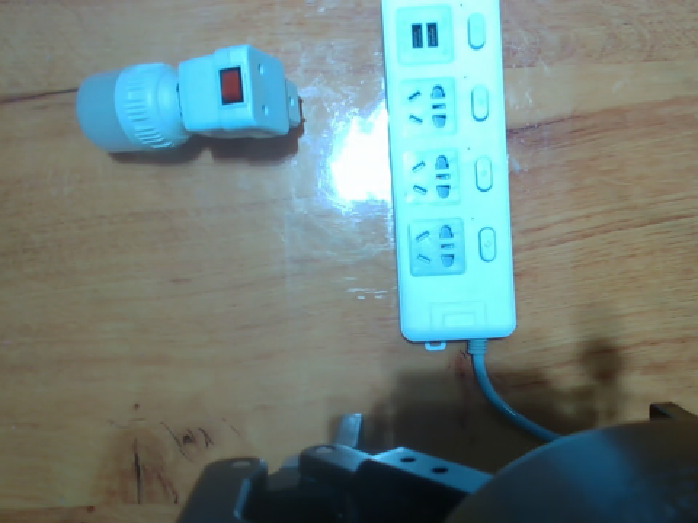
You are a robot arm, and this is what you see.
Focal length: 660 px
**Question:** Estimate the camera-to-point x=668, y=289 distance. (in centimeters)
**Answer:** 41.4

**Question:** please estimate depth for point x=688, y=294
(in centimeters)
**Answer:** 41.4

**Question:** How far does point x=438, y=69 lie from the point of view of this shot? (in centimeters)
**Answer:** 38.9

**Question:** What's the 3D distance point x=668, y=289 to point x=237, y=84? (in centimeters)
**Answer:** 29.3

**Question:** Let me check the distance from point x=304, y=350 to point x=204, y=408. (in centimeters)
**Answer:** 7.5

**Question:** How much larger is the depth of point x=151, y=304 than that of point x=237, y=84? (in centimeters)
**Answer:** 8.5

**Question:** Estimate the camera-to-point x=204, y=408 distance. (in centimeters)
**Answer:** 43.5

